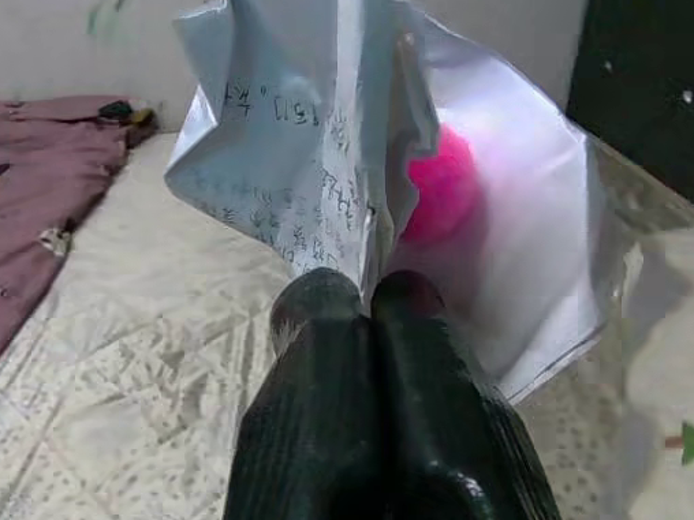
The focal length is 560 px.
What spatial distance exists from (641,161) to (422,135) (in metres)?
1.202

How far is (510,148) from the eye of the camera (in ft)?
0.382

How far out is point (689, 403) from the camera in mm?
462

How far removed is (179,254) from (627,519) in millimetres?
693

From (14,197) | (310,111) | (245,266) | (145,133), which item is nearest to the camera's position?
(310,111)

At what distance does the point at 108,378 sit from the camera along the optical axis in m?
0.643

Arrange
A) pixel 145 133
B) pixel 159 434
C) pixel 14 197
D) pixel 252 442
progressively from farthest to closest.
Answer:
pixel 145 133
pixel 14 197
pixel 159 434
pixel 252 442

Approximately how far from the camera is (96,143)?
1.188 metres

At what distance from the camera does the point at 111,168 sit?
44.95 inches

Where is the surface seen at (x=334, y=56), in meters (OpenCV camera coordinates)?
(-0.003, -0.040, 0.111)

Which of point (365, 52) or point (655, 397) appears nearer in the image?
point (365, 52)

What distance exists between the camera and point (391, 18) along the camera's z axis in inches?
3.66

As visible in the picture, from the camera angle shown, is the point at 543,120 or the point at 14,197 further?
the point at 14,197

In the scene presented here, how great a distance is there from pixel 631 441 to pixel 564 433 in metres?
0.107

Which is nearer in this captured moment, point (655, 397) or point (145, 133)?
point (655, 397)

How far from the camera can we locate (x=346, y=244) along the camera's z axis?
113mm

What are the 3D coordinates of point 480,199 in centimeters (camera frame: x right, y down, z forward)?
(2.8, -1.3, 11.9)

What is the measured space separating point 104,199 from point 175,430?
2.054 ft

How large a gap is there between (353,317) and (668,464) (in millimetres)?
447

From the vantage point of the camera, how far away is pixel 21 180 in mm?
1044

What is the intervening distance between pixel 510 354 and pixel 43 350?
0.717 m

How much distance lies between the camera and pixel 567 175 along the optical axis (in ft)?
0.352

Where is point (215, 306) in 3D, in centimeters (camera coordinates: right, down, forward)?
(-18.4, 6.5, 76.5)
